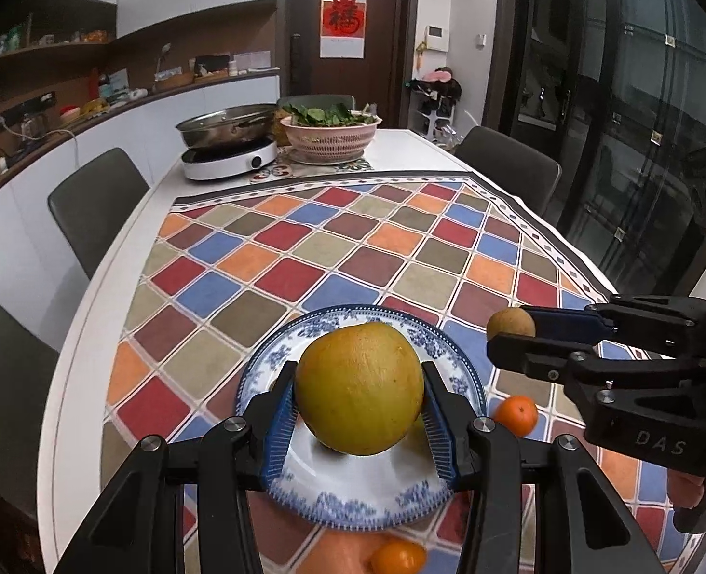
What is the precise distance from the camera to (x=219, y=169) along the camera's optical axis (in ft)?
1.891

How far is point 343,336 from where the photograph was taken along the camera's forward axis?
0.311ft

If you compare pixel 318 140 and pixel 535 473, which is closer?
pixel 535 473

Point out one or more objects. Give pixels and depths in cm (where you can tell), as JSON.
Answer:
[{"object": "mandarin", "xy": [517, 415], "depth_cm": 20.3}, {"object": "checkered cloth", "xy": [314, 255], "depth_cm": 40.6}, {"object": "hotpot cooker", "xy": [227, 156], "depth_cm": 57.3}, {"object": "orange tomato", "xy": [399, 560]}, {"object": "large yellow pear", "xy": [360, 388], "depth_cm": 8.2}, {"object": "blue-and-white plate", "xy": [362, 496], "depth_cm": 18.0}]

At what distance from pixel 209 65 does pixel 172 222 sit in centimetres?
163.4

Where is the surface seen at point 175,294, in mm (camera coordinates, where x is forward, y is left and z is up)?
(341, 233, -9)

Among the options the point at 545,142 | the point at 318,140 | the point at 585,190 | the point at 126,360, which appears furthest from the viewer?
the point at 545,142

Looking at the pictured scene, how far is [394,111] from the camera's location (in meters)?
2.061

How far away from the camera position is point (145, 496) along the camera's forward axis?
4.3 centimetres

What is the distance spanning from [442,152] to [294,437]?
2.911 ft

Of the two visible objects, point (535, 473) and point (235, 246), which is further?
point (235, 246)

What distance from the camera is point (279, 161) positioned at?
2.358 ft

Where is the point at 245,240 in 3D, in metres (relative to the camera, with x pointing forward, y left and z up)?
(0.432, 0.166, 0.071)

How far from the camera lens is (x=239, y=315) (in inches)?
12.64

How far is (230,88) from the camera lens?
4.423 feet

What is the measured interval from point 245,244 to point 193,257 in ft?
0.276

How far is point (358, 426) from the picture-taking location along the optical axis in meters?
0.079

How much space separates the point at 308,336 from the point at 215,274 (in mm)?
178
